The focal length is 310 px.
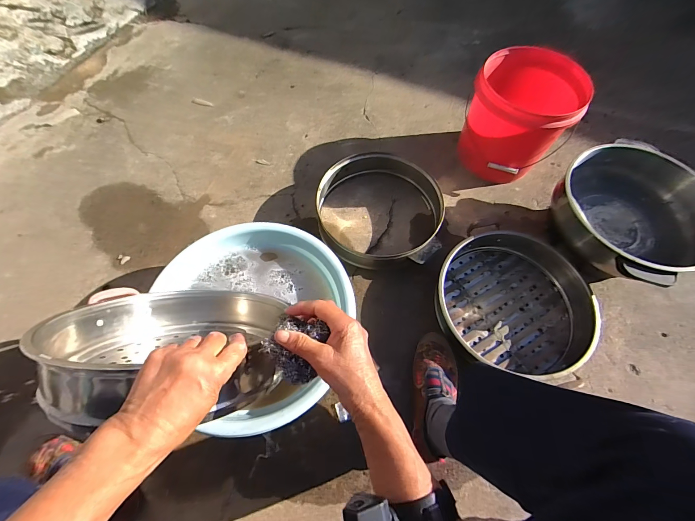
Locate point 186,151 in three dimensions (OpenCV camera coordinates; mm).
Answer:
(-470, -318, 916)

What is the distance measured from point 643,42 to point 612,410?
1557mm

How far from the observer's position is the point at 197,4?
1266 mm

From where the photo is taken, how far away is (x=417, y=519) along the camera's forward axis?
0.25m

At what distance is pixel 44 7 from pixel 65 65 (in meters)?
0.34

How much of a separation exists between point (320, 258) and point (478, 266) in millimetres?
392

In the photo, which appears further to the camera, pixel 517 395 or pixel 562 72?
pixel 562 72

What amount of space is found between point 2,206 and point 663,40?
2153mm

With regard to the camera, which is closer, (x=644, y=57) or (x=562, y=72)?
(x=562, y=72)

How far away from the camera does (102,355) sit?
0.48m

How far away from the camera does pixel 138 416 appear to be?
25.4cm

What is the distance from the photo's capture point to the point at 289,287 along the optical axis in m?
0.63

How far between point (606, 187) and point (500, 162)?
0.816 feet

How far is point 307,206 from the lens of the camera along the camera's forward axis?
2.712ft

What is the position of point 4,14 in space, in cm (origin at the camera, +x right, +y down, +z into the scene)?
(-124.6, -89.5, 114.3)

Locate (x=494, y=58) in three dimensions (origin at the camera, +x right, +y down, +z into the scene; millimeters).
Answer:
(349, -482, 748)

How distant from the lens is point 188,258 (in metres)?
0.63

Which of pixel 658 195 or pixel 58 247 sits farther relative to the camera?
pixel 58 247

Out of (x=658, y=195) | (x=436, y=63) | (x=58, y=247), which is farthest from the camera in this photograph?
(x=436, y=63)

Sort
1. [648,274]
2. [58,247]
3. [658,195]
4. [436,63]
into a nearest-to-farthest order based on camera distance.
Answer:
[648,274] < [658,195] < [58,247] < [436,63]

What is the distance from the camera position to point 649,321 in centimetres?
72.3

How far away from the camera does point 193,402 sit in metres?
0.27

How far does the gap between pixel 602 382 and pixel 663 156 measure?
0.49 meters
